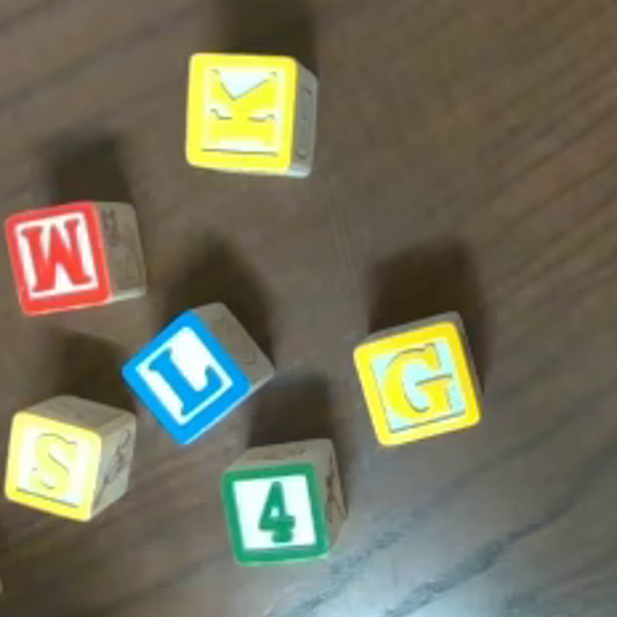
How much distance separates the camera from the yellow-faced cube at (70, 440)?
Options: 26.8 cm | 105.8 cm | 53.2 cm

26.8 cm

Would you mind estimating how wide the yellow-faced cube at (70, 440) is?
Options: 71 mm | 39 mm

39 mm

